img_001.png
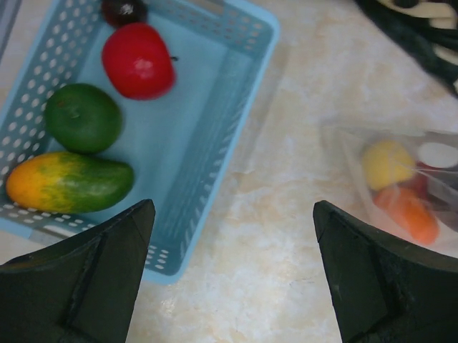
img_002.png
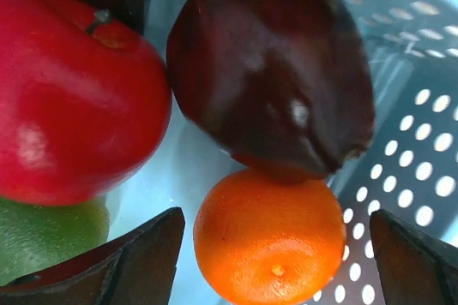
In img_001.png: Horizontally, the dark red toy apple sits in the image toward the left.
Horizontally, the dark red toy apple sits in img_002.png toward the left.
